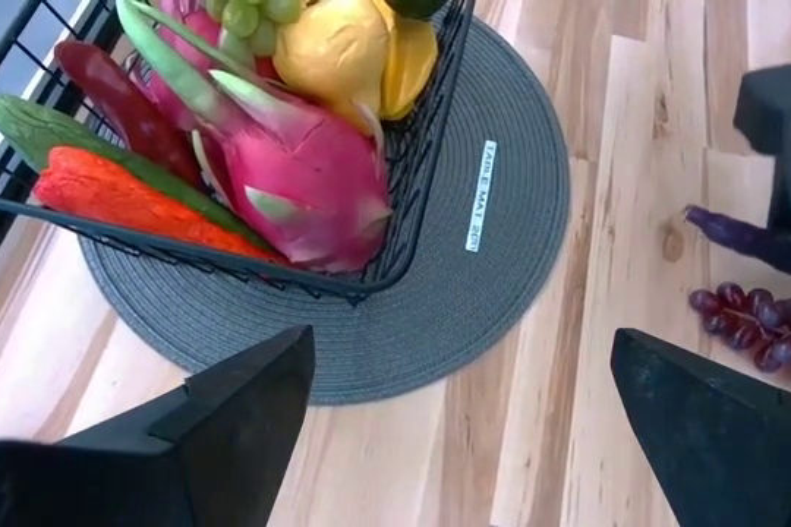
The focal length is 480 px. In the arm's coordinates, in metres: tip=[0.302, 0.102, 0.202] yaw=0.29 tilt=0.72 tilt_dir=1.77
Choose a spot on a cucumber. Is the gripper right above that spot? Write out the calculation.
Cucumber: at (38, 129)
Going straight down, the gripper lands at: (422, 416)
Error right in the image ≈ -0.190 m
Error up in the image ≈ 0.120 m
Image right, in the arm's axes = (cos(yaw), sin(yaw)) = (cos(0.29), sin(0.29)) = (0.958, 0.286)
Image up, in the arm's axes = (-sin(yaw), cos(yaw)) = (-0.286, 0.958)
Move = error right · image right + error up · image up = -0.190 · (0.958, 0.286) + 0.120 · (-0.286, 0.958) = (-0.216, 0.061) m
Goal = tip + move = (0.302, 0.102) + (-0.216, 0.061) = (0.086, 0.163) m
Length of the move = √((-0.216)² + 0.061²) = 0.224 m
Lined up (within 0.02 m)? 0.224 ≥ 0.02, so no
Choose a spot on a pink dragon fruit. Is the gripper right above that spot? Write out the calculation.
Pink dragon fruit: at (305, 167)
Going straight down, the gripper lands at: (422, 416)
Error right in the image ≈ -0.067 m
Error up in the image ≈ 0.117 m
Image right, in the arm's axes = (cos(yaw), sin(yaw)) = (cos(0.29), sin(0.29)) = (0.958, 0.286)
Image up, in the arm's axes = (-sin(yaw), cos(yaw)) = (-0.286, 0.958)
Move = error right · image right + error up · image up = -0.067 · (0.958, 0.286) + 0.117 · (-0.286, 0.958) = (-0.098, 0.093) m
Goal = tip + move = (0.302, 0.102) + (-0.098, 0.093) = (0.204, 0.195) m
Length of the move = √((-0.098)² + 0.093²) = 0.135 m
Lined up (within 0.02 m)? 0.135 ≥ 0.02, so no
